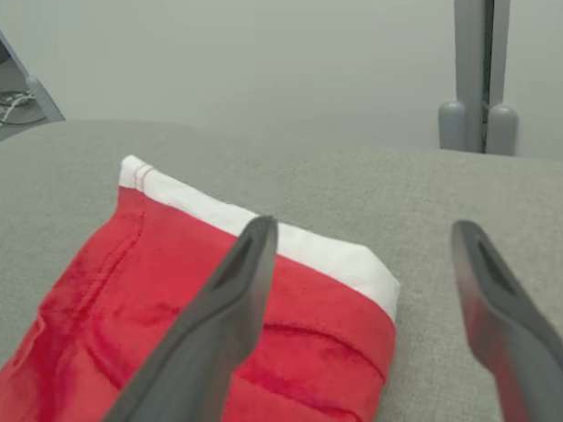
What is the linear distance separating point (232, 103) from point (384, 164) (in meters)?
0.56

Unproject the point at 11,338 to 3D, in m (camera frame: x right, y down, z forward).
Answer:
(-0.155, 0.074, 0.288)

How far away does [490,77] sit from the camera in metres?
0.55

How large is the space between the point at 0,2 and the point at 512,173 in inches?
43.43

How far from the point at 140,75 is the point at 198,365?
37.22 inches

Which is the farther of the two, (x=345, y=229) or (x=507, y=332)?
(x=345, y=229)

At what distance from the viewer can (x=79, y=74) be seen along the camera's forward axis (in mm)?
1046

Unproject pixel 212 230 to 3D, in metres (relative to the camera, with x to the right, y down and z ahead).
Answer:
(-0.029, 0.009, 0.204)

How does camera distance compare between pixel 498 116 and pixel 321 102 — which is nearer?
pixel 498 116

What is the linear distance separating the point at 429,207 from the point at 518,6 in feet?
1.16

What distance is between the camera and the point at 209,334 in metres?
0.08

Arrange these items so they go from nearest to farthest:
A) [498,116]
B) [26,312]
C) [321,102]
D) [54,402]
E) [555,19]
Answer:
[54,402], [26,312], [555,19], [498,116], [321,102]

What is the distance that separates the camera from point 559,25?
1.506 ft

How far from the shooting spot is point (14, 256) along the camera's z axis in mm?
356

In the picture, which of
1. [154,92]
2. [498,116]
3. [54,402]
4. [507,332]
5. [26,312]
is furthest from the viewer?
[154,92]

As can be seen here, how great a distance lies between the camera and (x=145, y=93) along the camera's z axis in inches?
38.08

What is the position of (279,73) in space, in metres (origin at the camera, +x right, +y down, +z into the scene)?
(-0.003, -0.226, 0.736)

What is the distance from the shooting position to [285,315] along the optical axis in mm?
179

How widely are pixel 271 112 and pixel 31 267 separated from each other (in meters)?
0.54

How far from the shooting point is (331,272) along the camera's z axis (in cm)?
18.6

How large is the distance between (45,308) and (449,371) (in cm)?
17.9

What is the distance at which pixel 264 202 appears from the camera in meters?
0.33
